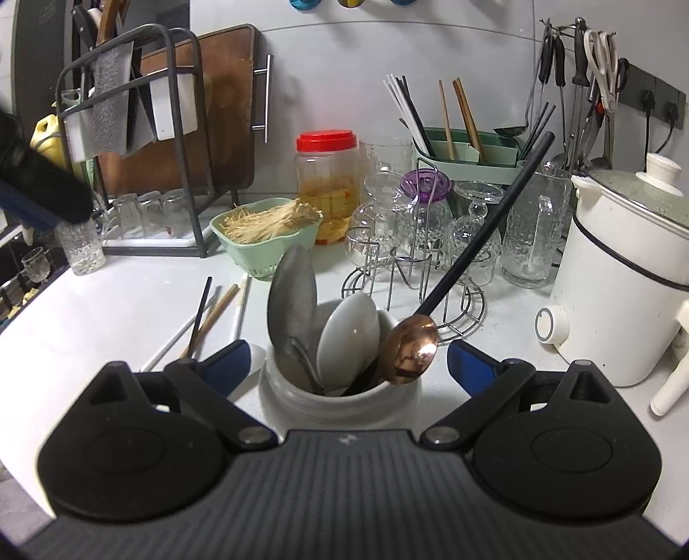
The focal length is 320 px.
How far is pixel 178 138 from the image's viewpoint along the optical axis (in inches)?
14.21

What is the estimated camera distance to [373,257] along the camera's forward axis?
15.42 inches

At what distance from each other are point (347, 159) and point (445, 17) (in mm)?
298

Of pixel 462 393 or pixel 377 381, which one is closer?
pixel 377 381

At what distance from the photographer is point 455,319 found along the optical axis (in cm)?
34.2

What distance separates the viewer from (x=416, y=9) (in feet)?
1.232

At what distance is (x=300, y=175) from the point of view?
1.528ft

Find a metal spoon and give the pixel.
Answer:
(291, 297)

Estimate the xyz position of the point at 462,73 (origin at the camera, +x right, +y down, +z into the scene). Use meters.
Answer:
(0.184, -0.318, 0.425)

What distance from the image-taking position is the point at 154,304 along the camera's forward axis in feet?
1.200

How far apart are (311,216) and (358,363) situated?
305 millimetres

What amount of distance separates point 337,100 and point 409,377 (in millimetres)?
487

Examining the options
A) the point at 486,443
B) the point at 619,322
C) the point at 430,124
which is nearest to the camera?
the point at 486,443

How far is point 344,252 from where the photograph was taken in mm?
480

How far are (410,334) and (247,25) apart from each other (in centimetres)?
54.9

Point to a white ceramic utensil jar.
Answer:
[340, 401]

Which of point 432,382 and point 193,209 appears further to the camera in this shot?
point 193,209

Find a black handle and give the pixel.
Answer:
(476, 243)

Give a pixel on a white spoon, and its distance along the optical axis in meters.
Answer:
(349,336), 0.121 meters

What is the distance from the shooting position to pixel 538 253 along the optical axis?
0.332 meters

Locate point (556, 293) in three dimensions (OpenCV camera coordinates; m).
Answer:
(0.230, 0.027, 0.299)
